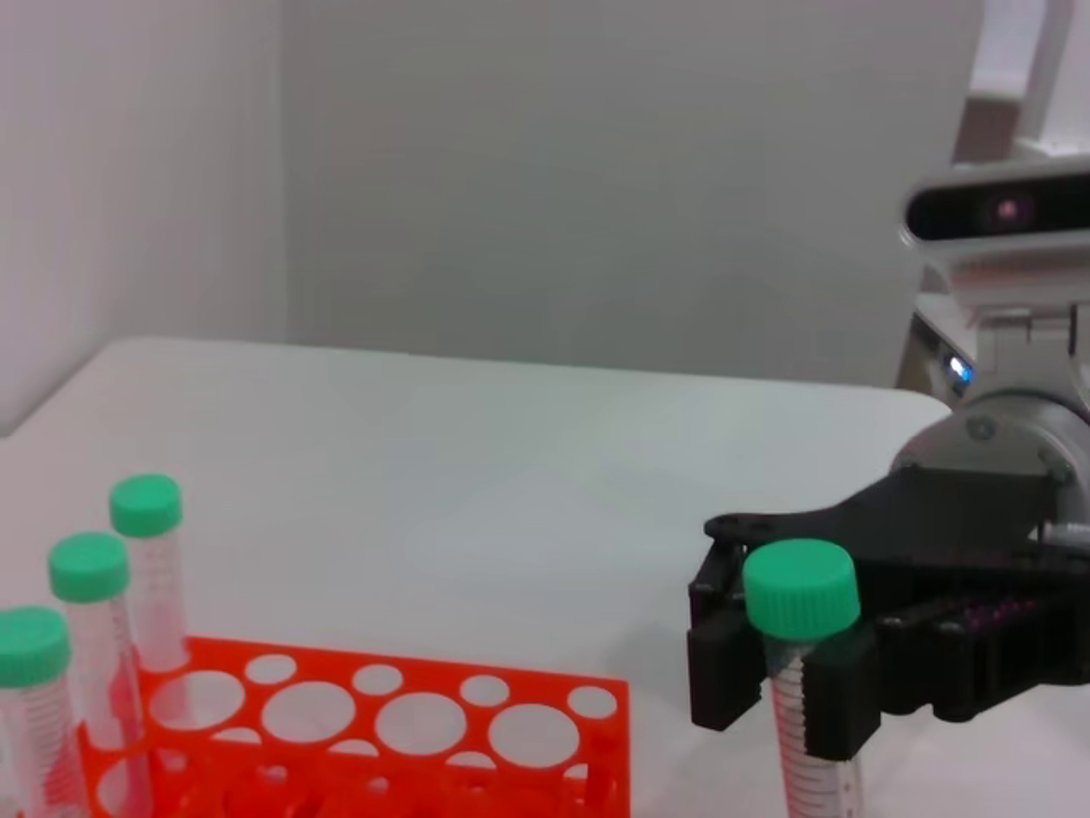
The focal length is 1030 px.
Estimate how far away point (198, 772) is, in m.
0.336
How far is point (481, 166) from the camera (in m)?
1.114
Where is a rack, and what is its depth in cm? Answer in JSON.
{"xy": [358, 723], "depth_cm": 33.6}
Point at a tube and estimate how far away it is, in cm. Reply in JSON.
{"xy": [806, 599], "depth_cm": 23.7}
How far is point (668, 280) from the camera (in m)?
1.158
